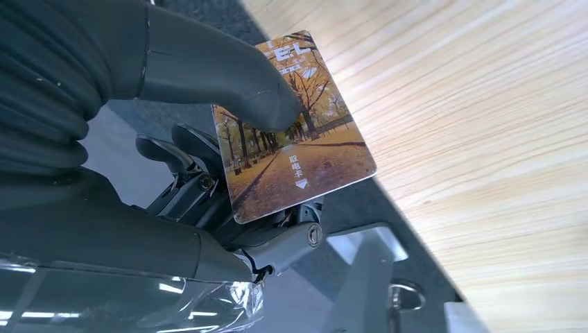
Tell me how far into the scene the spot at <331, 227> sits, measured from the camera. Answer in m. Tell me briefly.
The depth is 1.60 m.
